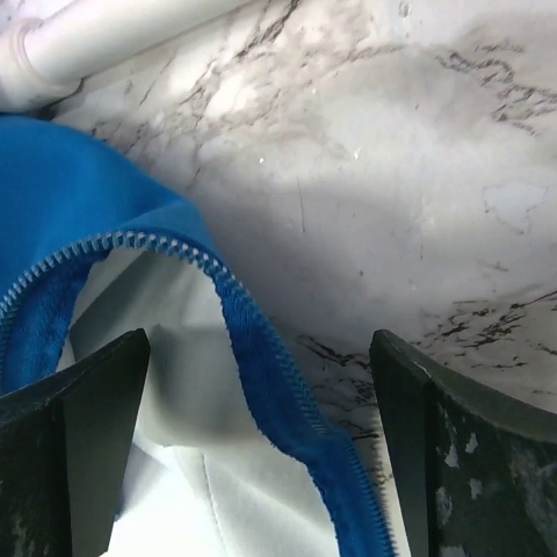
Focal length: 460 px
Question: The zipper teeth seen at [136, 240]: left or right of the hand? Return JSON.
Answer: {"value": "left"}

